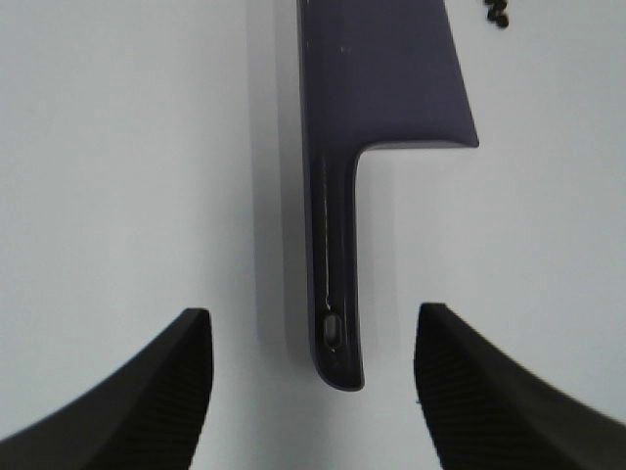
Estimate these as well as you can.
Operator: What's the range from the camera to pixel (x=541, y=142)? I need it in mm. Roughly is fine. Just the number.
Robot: 319
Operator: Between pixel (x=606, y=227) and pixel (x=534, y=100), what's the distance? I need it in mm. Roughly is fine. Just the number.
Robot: 98
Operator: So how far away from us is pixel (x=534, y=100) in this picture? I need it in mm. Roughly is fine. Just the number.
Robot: 319
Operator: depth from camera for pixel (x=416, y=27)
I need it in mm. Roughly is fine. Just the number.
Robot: 304
